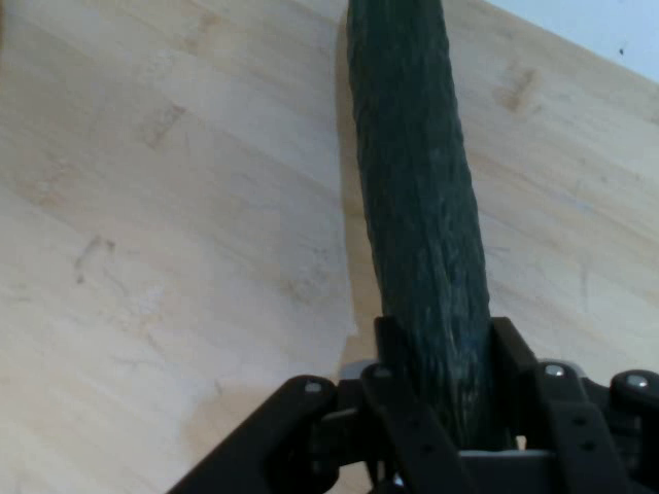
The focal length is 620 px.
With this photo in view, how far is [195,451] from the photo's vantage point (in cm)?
24.9

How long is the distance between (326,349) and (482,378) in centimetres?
10.4

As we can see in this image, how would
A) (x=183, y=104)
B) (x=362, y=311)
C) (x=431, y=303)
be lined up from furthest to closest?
(x=183, y=104)
(x=362, y=311)
(x=431, y=303)

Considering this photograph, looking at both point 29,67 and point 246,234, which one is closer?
point 246,234

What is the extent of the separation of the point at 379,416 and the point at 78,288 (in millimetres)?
192

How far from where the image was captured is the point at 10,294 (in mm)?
270

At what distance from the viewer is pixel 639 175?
0.269 m

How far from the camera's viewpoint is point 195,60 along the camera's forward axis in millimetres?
297

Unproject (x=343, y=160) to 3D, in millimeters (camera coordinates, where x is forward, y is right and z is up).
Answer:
(278, 6, 39)

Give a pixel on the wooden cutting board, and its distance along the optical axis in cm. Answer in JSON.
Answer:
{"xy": [175, 226], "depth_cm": 27.4}

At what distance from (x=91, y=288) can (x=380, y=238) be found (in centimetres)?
14.7

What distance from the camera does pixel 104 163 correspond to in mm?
284

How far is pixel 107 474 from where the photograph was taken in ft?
0.815

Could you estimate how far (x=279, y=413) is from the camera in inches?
4.89

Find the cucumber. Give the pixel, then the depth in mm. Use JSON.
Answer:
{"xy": [417, 196], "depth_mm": 175}

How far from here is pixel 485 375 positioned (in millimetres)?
162

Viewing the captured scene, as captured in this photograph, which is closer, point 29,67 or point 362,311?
point 362,311

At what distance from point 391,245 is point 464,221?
2.2cm

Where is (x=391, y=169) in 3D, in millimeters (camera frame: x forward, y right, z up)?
(181, 18, 22)
